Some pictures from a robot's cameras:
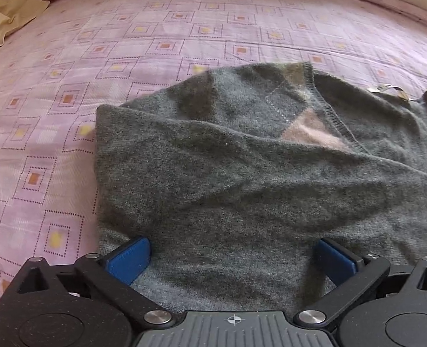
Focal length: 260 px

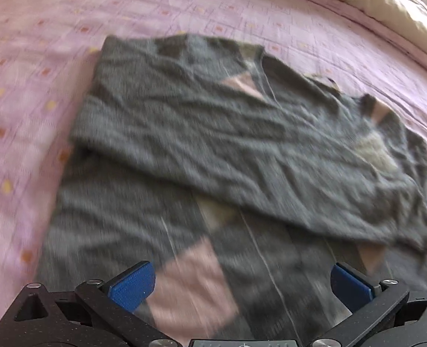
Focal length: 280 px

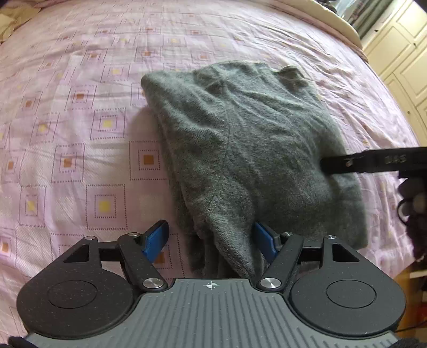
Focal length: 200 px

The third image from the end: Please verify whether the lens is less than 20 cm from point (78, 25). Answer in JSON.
{"value": false}
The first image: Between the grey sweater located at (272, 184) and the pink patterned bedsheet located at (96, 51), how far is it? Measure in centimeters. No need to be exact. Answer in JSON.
{"value_cm": 24}
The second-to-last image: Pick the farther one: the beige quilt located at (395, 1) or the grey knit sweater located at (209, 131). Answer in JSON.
{"value": "beige quilt"}
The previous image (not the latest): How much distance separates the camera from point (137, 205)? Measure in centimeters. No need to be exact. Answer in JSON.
{"value_cm": 20}
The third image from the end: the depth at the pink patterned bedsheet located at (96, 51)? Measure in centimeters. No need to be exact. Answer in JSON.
{"value_cm": 25}
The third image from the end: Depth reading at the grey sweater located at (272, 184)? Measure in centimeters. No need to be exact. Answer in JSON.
{"value_cm": 16}
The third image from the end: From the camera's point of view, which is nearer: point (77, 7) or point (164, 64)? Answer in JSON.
{"value": "point (164, 64)"}
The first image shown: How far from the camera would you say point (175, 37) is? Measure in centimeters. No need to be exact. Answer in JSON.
{"value_cm": 26}
